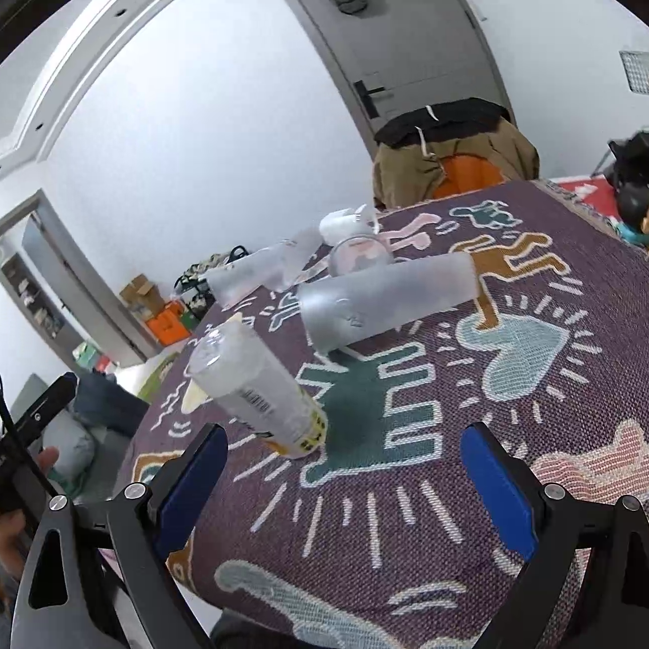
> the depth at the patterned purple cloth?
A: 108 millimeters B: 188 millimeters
B
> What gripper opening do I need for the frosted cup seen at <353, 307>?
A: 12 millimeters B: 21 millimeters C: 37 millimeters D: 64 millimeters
D
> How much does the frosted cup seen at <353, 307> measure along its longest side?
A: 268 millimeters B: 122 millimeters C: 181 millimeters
C
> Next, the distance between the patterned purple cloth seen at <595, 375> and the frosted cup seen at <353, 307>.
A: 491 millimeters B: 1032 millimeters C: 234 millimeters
C
